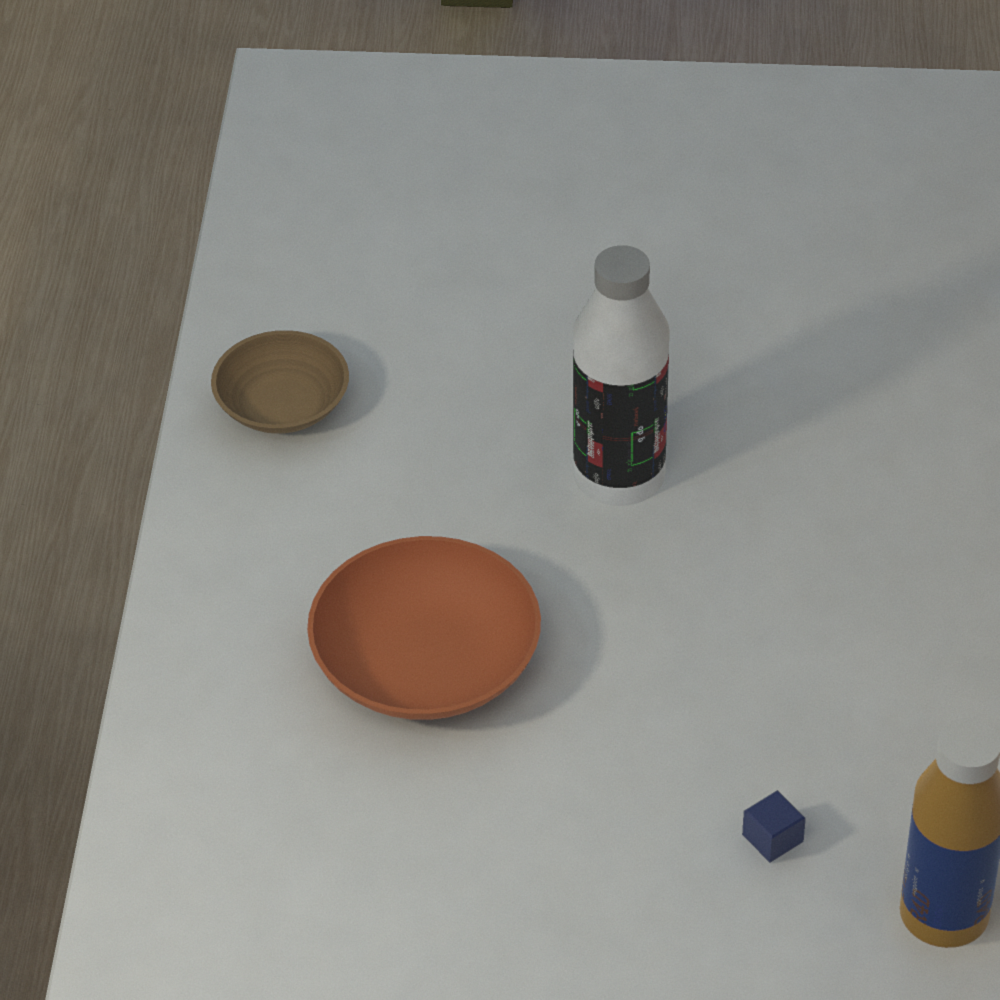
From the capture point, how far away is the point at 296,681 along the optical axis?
5.585 feet

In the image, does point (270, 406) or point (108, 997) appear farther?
point (270, 406)

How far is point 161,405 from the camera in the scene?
2.796 m

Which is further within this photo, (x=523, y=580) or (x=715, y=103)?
(x=715, y=103)

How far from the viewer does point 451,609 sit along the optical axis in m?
1.730

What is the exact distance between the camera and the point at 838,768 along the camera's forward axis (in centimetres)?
165.4

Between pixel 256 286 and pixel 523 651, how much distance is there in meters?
0.354

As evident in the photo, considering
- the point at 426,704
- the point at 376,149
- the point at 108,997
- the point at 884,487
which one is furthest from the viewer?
the point at 376,149

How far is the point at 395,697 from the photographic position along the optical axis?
1.688 meters

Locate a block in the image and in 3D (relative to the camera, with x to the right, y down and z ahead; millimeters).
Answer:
[773,826], at (141, 168, 1601)

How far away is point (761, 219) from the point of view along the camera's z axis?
6.400 feet

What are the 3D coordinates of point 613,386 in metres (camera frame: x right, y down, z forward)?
(0.063, -0.063, 1.716)

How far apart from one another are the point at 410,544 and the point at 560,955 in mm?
270

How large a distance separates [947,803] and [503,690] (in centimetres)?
27.1

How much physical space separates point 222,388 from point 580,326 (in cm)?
24.3

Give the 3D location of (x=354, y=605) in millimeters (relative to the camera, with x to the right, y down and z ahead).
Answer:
(-81, 59, 1722)

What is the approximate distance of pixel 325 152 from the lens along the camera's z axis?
2.002 metres

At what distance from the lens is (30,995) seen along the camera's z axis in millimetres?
2368
